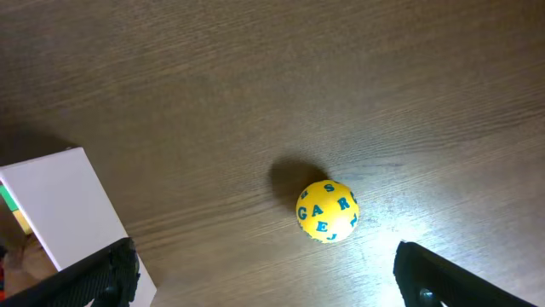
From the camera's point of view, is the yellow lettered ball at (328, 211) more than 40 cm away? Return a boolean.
False

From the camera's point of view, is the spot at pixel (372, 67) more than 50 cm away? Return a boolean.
False

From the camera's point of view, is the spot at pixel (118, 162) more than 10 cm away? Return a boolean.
True

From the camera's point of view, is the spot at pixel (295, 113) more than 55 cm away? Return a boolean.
False

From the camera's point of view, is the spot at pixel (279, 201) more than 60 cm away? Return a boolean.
False

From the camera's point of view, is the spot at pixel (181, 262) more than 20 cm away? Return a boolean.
True

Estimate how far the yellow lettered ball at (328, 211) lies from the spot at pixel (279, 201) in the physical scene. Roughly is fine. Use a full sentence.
The spot at pixel (279, 201) and the yellow lettered ball at (328, 211) sit about 7 cm from each other.

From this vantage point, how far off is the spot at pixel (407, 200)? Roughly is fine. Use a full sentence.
The estimated depth of the spot at pixel (407, 200) from the camera is 34 cm.

